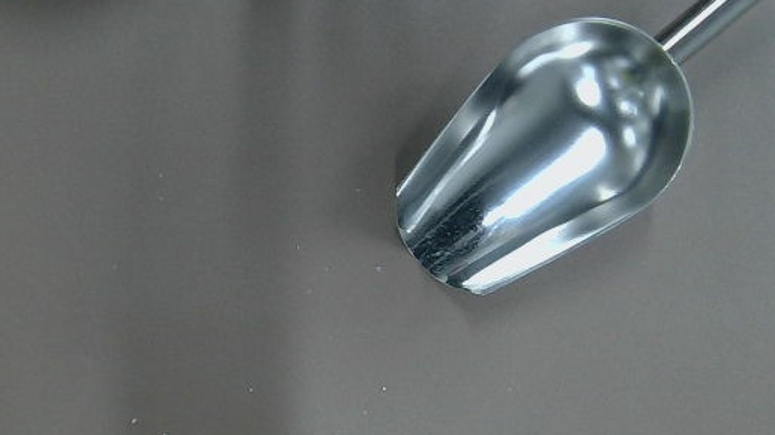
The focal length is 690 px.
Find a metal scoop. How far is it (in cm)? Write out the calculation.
Location: (539, 152)
Opposite edges: (578, 19), (669, 183)
Apparent span = √((669 - 578)² + (183 - 19)²) = 188 px
Actual span ≈ 9.0 cm
Depth = focal length · actual span / apparent span = 690 · 9.0 / 188 = 33.0 cm
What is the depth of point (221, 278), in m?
0.372
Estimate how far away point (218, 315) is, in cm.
37.2
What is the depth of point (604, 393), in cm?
36.6
